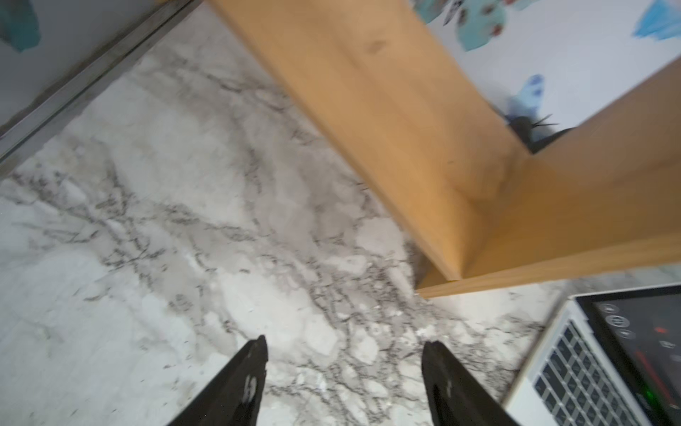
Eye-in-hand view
left or right from the gripper to the silver laptop at (599,375): right
the silver laptop at (599,375) ahead of fingertips along the tool axis (meters): 0.12
EE vertical move in image to aim at the silver laptop at (599,375): down
